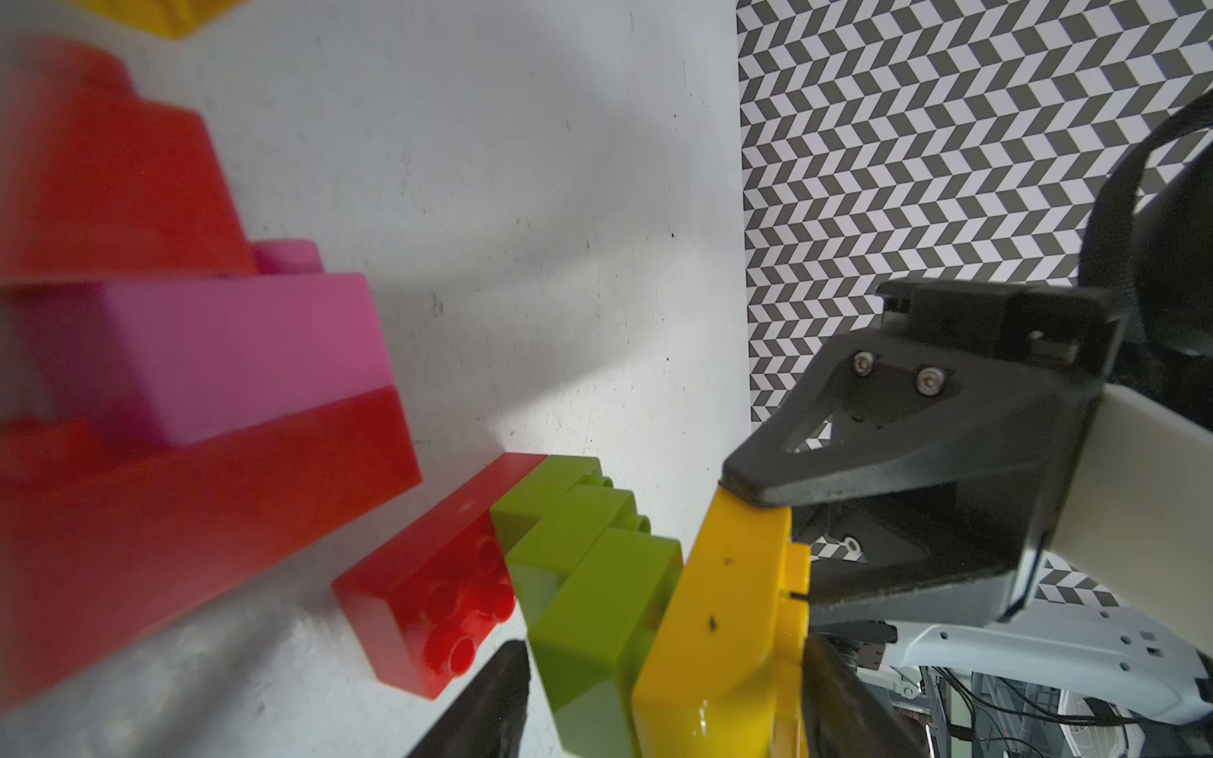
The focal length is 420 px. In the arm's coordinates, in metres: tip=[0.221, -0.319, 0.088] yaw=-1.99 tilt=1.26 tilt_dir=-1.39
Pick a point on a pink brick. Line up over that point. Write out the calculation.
Pink brick: at (179, 361)
Where the gripper would land: (484, 619)
Gap right in the picture ≈ -0.065 m
Gap up in the picture ≈ 0.052 m
Picture right, in the arm's axes = (cos(yaw), sin(yaw)) = (cos(-1.99), sin(-1.99)) = (-0.407, -0.913)
Picture up, in the arm's axes = (-sin(yaw), cos(yaw)) = (0.913, -0.407)
Move = gap right × picture right + gap up × picture up = -0.065 × (-0.407, -0.913) + 0.052 × (0.913, -0.407) = (0.074, 0.038) m
Goal = tip + move = (0.221, -0.319) + (0.074, 0.038) = (0.295, -0.281) m
Distance to move = √(0.074² + 0.038²) = 0.083 m
Lined up before moving (within 0.02 m)? 0.083 ≥ 0.02, so no
